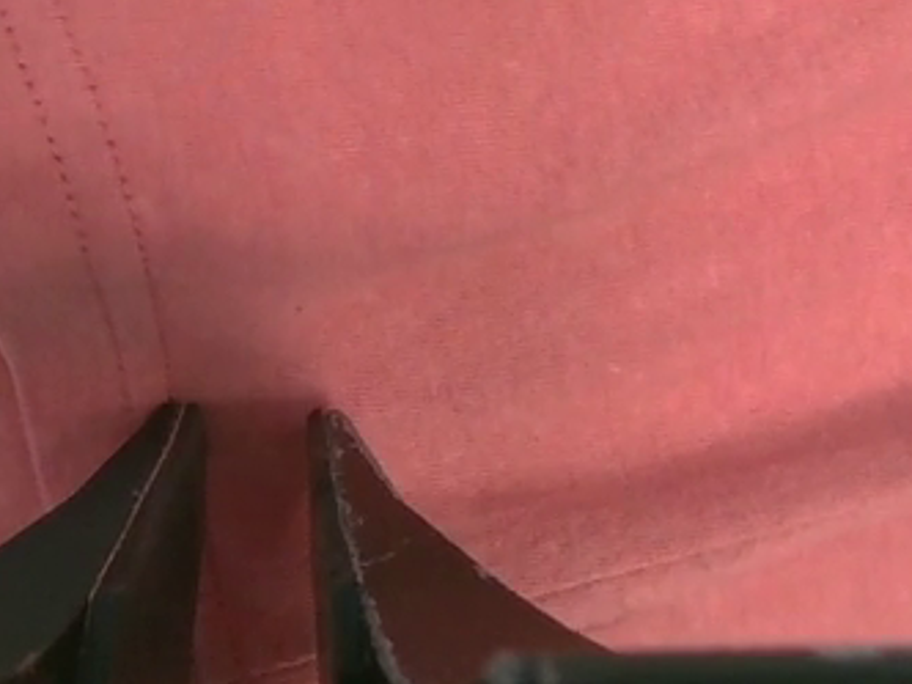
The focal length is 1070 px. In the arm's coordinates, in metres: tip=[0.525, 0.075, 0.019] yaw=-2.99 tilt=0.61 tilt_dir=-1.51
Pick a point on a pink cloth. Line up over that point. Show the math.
Pink cloth: pixel (633, 89)
Spot straight below the gripper: (252, 413)
Offset right in the image ~ 0.051 m
Offset up in the image ~ 0.046 m
Image right, in the arm's axes = (cos(yaw), sin(yaw)) = (cos(-2.99), sin(-2.99)) = (-0.989, -0.151)
Image up, in the arm's axes = (-sin(yaw), cos(yaw)) = (0.151, -0.989)
Move = offset right * image right + offset up * image up = 0.051 * (-0.989, -0.151) + 0.046 * (0.151, -0.989) = (-0.043, -0.053) m
Goal = tip + move = (0.525, 0.075) + (-0.043, -0.053) = (0.482, 0.022) m
Length of the move = sqrt((-0.043)**2 + (-0.053)**2) = 0.068 m
Lined up already (within 0.02 m)? 0.068 >= 0.02, so no
